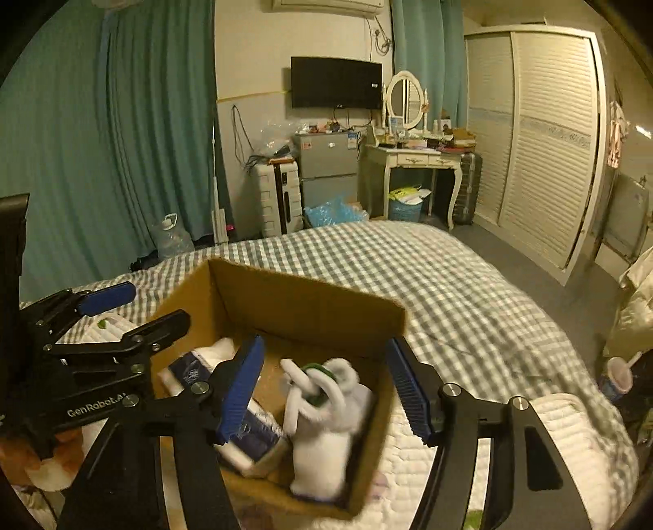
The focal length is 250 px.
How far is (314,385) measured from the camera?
6.82 inches

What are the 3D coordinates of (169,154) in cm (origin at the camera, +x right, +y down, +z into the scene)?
(-119.5, -91.3, 149.4)

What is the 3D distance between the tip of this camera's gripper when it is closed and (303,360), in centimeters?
15.9

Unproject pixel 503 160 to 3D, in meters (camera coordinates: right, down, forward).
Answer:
(1.530, -0.974, 1.609)

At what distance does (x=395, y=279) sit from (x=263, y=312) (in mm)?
206

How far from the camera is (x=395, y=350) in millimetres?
105

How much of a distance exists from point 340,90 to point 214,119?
0.962m

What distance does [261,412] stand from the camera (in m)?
0.163

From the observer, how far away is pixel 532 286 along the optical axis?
4.281ft

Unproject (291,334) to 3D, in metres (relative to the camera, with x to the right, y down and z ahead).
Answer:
(-0.040, 0.071, 0.286)

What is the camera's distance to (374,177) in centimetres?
177.7

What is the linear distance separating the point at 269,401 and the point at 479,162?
2.317 meters

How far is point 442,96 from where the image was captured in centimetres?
166.0

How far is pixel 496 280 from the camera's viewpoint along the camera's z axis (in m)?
0.361

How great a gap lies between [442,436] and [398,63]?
2.344m

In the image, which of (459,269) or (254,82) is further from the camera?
(254,82)

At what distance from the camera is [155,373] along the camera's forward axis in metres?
0.175

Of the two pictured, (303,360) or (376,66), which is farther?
(376,66)

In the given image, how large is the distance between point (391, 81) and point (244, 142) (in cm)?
126.2

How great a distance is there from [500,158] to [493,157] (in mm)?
87

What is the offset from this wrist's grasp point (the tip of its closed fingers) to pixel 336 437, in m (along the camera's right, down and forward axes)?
(0.007, 0.091, 0.038)

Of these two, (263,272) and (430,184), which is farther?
(430,184)

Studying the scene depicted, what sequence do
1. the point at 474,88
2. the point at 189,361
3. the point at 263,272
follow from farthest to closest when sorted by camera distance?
the point at 474,88 → the point at 263,272 → the point at 189,361

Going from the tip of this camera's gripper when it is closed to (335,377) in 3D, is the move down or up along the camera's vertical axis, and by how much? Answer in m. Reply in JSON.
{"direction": "down", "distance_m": 0.045}

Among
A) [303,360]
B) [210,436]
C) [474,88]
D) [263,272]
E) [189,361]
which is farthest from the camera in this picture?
[474,88]

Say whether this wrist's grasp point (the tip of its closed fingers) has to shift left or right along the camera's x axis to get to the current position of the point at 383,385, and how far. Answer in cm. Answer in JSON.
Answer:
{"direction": "right", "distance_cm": 4.9}

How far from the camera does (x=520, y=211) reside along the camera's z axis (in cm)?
158.6
